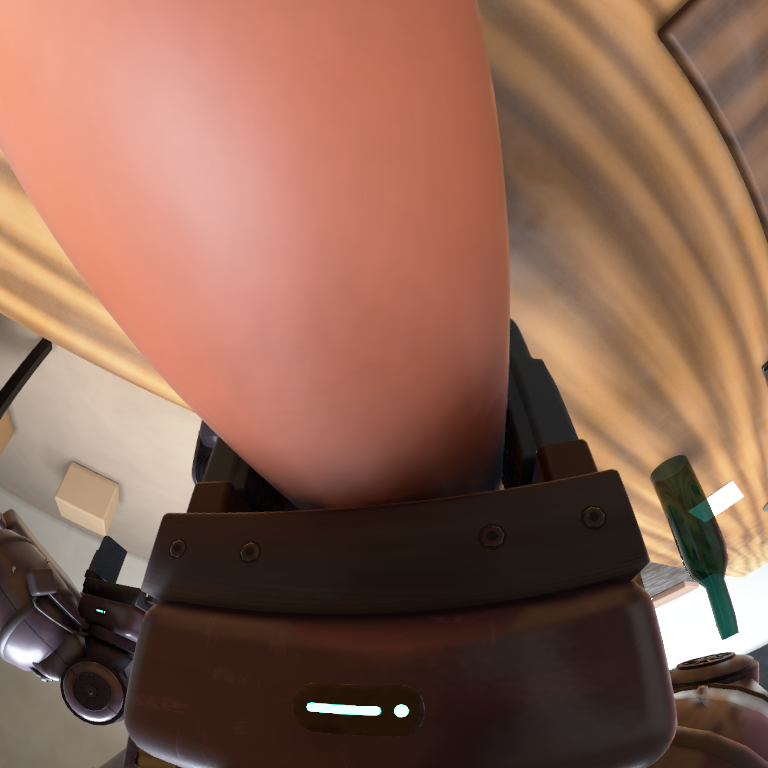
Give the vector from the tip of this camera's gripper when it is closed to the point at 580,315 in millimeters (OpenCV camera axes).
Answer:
(144, -49, 131)

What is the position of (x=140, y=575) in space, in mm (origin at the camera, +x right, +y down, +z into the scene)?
(-2221, 1747, 2769)

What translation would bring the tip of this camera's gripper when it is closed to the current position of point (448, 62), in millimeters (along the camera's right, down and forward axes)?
(4, -30, -102)

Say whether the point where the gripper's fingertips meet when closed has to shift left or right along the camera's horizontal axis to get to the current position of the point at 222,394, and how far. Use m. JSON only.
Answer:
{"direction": "left", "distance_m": 0.023}

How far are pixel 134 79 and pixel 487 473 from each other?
88 mm

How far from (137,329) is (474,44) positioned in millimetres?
53

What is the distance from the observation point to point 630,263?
9.04 inches

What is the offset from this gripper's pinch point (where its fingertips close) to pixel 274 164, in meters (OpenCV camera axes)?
(-0.011, -0.016, -0.104)

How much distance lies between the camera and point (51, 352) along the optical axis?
1254mm

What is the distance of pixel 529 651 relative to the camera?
0.141 ft

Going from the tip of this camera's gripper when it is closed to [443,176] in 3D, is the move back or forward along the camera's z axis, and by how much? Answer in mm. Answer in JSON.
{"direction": "back", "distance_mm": 96}

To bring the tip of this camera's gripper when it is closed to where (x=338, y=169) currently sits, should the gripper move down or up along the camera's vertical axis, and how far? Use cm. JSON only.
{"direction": "up", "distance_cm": 1.7}

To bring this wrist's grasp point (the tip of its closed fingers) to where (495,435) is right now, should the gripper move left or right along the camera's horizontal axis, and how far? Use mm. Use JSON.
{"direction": "right", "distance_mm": 21}

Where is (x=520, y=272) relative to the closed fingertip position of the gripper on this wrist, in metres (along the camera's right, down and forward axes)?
(0.089, -0.072, 0.110)

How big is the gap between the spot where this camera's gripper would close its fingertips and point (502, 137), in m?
0.159

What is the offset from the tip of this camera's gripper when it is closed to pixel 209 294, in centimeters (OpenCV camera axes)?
(-1.9, -0.7, -9.6)

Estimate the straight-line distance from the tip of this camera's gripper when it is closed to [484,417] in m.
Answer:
0.067

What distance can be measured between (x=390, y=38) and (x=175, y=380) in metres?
0.048

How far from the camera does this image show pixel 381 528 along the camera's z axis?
0.210 feet

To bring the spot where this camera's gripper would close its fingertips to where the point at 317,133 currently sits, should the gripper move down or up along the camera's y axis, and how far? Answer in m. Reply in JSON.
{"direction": "up", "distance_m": 0.019}
